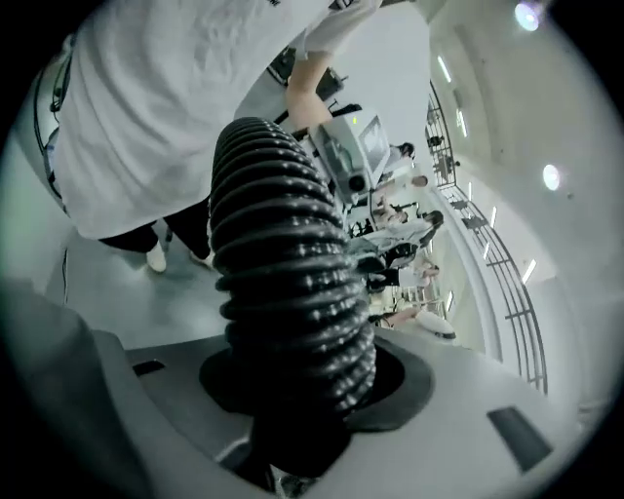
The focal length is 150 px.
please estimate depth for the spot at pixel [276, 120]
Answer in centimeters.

149.4 cm.

